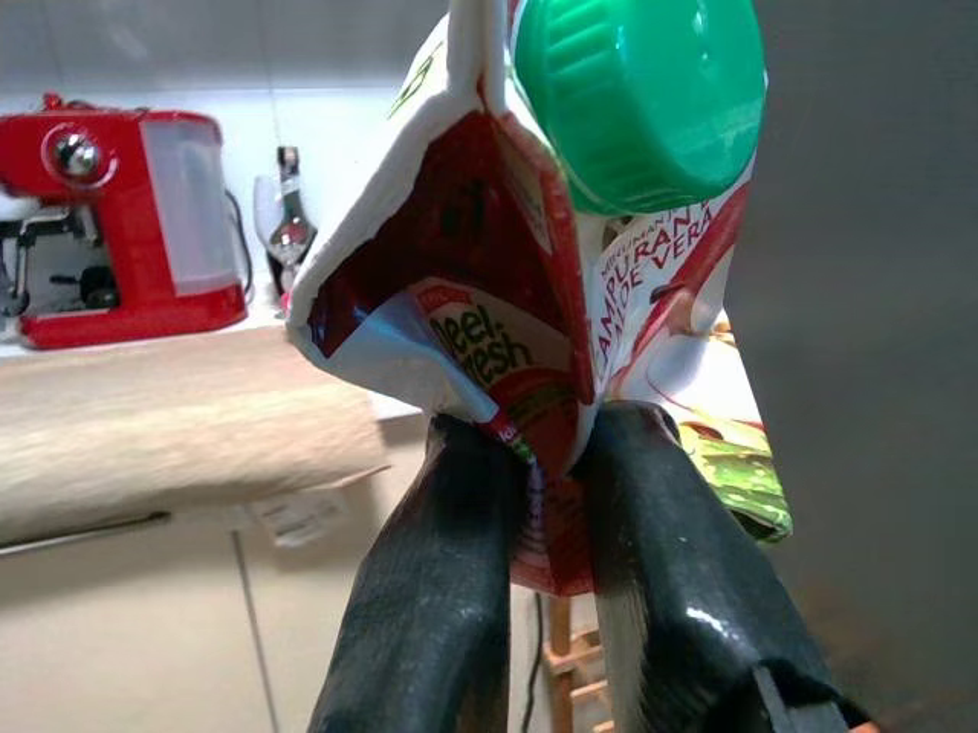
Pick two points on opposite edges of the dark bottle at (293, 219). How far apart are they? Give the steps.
Physical size ≈ 18.9 cm
Edge pixels: (285, 291), (299, 167)
Apparent size = √((299 - 285)² + (291 - 167)²) = 125 px
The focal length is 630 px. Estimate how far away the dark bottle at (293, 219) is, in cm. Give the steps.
Distance = focal length × physical size / apparent size = 630 × 18.9 / 125 = 95.3 cm
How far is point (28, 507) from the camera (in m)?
0.478
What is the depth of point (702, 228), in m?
0.112
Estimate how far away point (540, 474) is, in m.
0.083
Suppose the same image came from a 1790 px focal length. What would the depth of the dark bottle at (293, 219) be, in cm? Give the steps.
Distance = focal length × physical size / apparent size = 1790 × 18.9 / 125 = 270.6 cm
